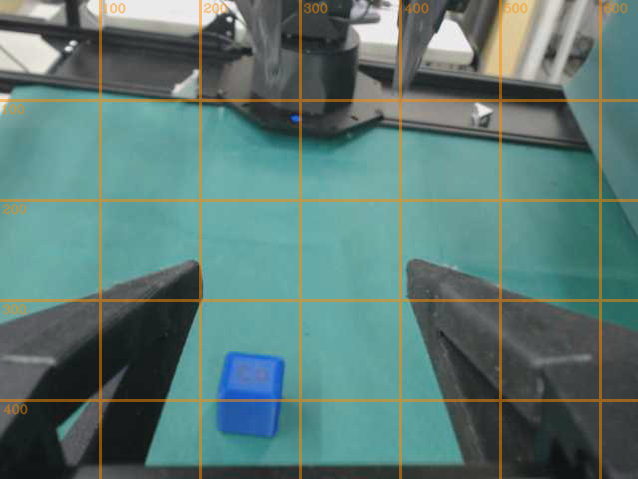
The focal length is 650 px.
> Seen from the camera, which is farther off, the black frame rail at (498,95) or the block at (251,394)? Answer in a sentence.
Between the black frame rail at (498,95) and the block at (251,394), the more distant from the lens is the black frame rail.
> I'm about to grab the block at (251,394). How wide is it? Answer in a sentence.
In reality, the block at (251,394) is 4.0 centimetres wide.
